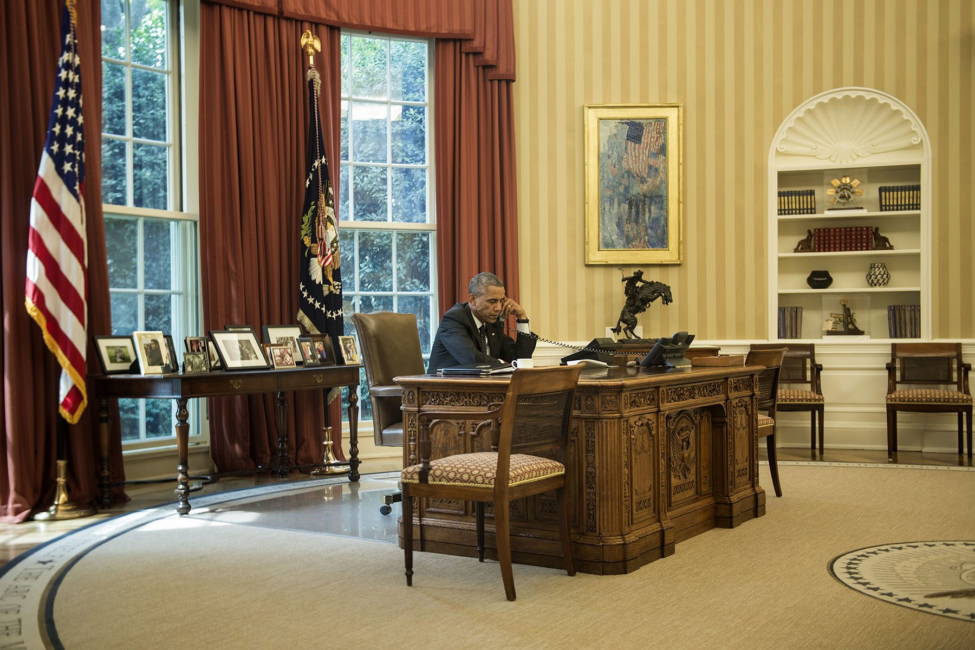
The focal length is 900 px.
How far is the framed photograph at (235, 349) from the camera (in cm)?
570.7
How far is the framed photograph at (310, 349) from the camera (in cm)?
615.2
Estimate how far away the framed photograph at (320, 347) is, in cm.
633.2
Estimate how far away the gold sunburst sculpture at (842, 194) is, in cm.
769.1
